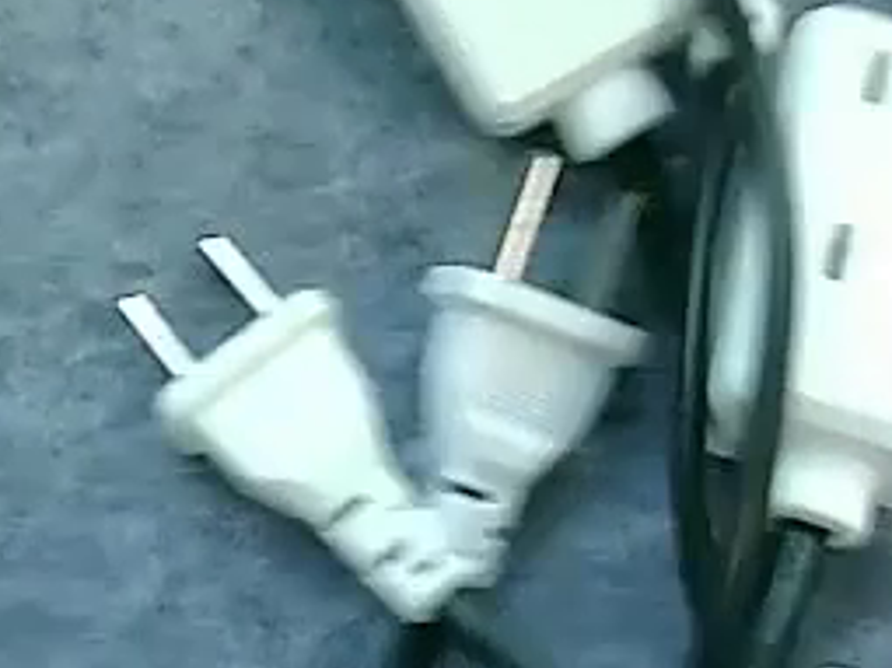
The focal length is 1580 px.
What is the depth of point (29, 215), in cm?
20.1
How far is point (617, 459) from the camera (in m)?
0.188
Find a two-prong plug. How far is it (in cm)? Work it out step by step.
Location: (281, 410)
Endpoints: (225, 473), (376, 400)
Size in the image = √((376 − 225)² + (473 − 400)²) = 168 px
Actual size ≈ 1.9 cm
Depth = focal length × actual size / size in the image = 1580 × 1.9 / 168 = 17.9 cm
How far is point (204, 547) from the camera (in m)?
0.193
